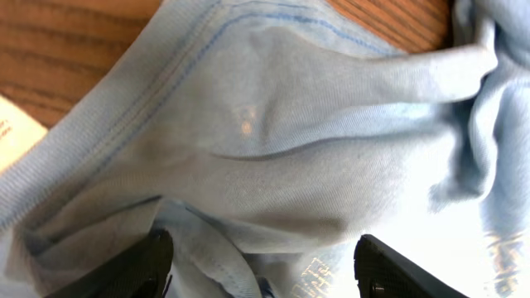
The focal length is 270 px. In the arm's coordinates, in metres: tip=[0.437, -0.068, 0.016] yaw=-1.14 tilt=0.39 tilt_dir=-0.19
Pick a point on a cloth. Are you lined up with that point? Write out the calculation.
Cloth: pixel (267, 136)
Spot straight below the gripper: (254, 225)
Gap right in the image: about 0.006 m
Gap up in the image: about 0.037 m
Image right, in the arm's axes = (cos(yaw), sin(yaw)) = (cos(-1.14), sin(-1.14)) = (0.418, -0.909)
Image up, in the arm's axes = (-sin(yaw), cos(yaw)) = (0.909, 0.418)
Move = gap right * image right + gap up * image up = 0.006 * (0.418, -0.909) + 0.037 * (0.909, 0.418) = (0.036, 0.010) m
New position = tip + move = (0.437, -0.068) + (0.036, 0.010) = (0.473, -0.058) m
Length of the move = sqrt(0.036^2 + 0.010^2) = 0.037 m
Lined up (within 0.02 m)? 0.037 >= 0.02, so no
